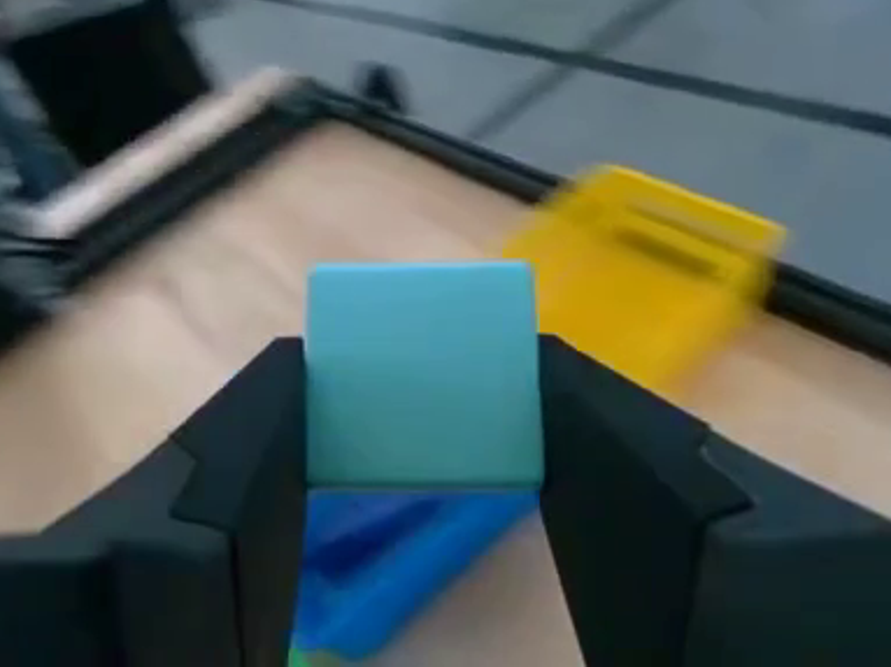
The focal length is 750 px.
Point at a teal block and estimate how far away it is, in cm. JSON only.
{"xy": [424, 338], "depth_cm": 9.7}
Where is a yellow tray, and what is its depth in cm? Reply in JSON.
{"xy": [650, 256], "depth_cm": 45.3}
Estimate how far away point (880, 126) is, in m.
1.681
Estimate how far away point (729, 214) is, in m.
0.397
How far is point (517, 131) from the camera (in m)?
2.149
